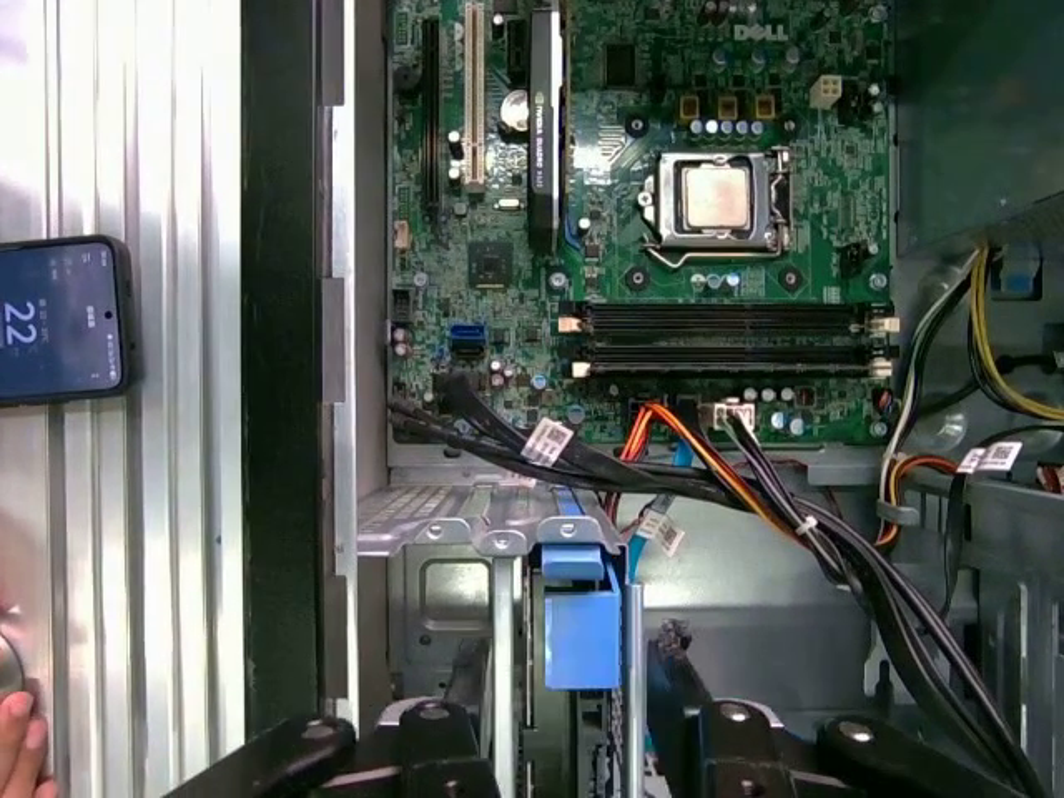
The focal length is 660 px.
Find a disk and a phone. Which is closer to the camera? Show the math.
Disk: at (579, 622), depth ~ 17.9 cm
Phone: at (59, 321), depth ~ 31.9 cm
Depths: 17.9 < 31.9
Answer: disk
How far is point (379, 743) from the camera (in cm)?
10.7
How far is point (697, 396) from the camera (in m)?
0.310
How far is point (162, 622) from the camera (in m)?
0.335
